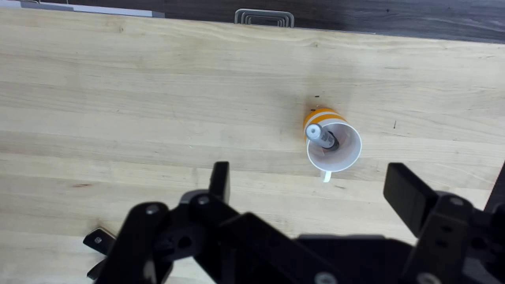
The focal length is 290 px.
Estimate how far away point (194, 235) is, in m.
0.114
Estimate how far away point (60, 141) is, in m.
0.490
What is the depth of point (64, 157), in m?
0.501
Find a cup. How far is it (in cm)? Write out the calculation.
Location: (330, 161)
Endpoints: (312, 112), (347, 167)
Apparent size = sqrt((347 - 312)^2 + (167 - 112)^2) = 65 px
Physical size: about 9.7 cm
Depth = focal length * physical size / apparent size = 290 * 9.7 / 65 = 43.3 cm
